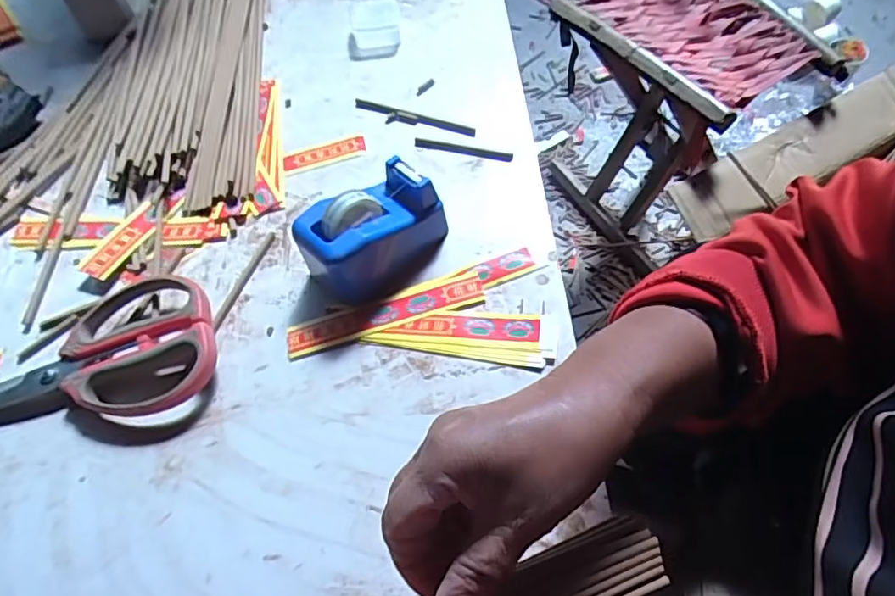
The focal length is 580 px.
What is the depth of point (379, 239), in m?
0.38
